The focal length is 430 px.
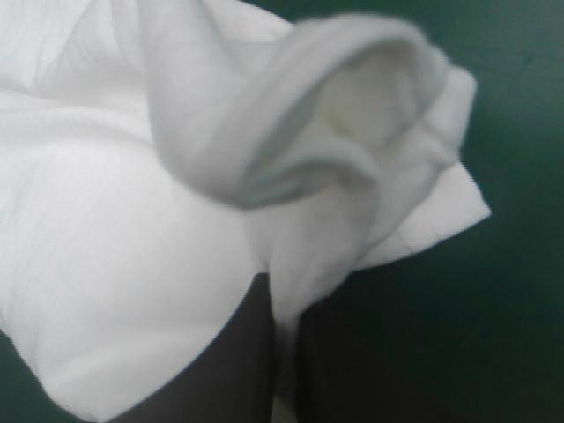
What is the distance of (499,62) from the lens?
0.101 meters

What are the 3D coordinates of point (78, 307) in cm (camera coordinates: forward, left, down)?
(14.2, 6.5, 3.7)

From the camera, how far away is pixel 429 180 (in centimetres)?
10.9

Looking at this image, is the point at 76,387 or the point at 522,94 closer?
the point at 522,94

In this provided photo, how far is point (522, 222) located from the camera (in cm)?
10.1

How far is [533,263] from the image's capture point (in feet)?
0.331

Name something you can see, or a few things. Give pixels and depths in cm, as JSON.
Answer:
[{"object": "T-shirt", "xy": [133, 263], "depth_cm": 13.6}]

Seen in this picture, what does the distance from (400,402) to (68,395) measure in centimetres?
12.2

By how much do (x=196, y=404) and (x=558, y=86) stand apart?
96 millimetres

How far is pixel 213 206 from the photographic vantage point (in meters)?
0.130

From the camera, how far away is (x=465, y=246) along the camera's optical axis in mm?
107

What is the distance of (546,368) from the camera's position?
0.101 metres

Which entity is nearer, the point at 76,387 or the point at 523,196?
the point at 523,196

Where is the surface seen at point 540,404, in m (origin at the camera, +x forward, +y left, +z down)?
(0.102, -0.060, 0.050)

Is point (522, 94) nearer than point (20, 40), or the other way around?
point (522, 94)

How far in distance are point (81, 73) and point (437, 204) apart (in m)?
0.114

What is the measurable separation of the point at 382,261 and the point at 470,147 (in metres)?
0.036

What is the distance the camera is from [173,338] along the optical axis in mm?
133
